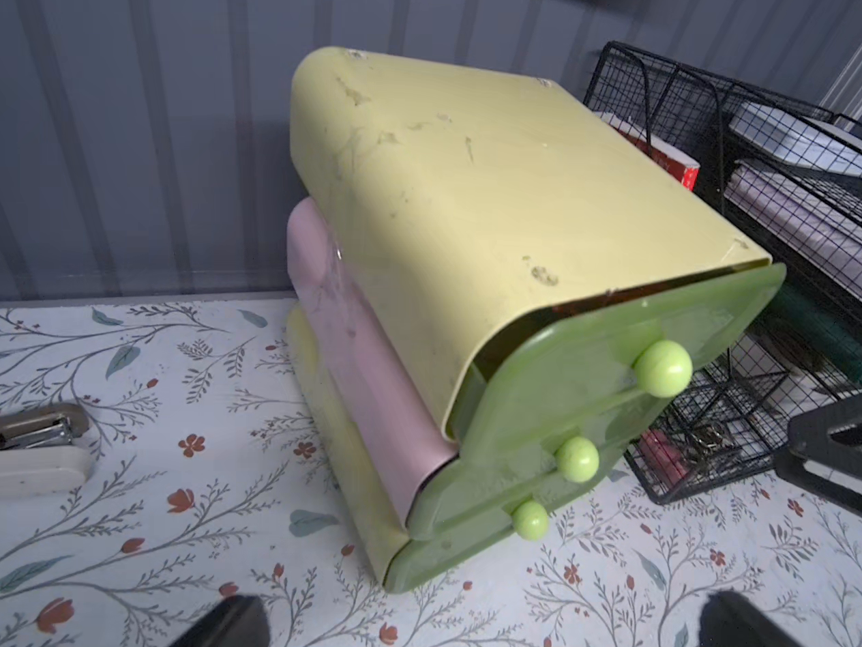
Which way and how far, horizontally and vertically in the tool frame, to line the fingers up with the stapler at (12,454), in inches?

Left: 10.4 in; down: 3.0 in.

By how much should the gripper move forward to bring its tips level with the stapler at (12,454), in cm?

Approximately 14.7 cm.

